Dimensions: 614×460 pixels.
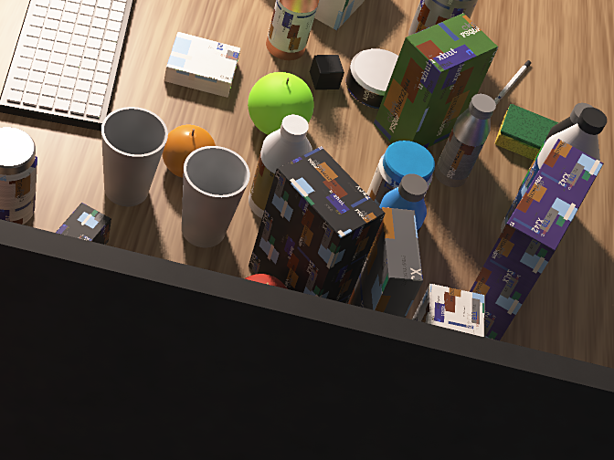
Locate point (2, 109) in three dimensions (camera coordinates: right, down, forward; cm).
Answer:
(-36.5, -14.5, 145.8)

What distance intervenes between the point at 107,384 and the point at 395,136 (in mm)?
704

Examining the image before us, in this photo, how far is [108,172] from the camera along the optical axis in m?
1.379

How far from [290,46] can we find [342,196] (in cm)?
40.3

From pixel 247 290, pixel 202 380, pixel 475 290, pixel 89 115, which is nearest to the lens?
pixel 247 290

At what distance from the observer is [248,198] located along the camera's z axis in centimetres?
146.4

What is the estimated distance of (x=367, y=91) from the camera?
157.7 centimetres

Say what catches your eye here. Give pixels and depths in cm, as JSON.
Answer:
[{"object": "sponge", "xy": [524, 131], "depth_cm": 159.1}, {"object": "cube", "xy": [326, 72], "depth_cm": 157.6}, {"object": "cup", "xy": [213, 178], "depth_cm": 139.2}, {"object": "jar", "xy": [6, 175], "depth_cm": 129.3}]

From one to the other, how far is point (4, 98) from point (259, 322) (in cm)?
72.7

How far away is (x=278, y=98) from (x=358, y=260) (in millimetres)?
271

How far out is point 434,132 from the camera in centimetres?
155.5

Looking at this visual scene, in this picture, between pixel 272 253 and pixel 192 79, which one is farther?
pixel 192 79

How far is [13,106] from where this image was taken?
145.8 cm

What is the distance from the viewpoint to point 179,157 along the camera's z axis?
4.661ft

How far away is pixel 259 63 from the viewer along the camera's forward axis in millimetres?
1608

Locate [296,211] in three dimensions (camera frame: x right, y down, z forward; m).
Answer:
(-0.011, -0.020, 1.272)

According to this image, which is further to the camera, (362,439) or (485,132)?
(485,132)

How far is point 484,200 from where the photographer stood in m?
1.542
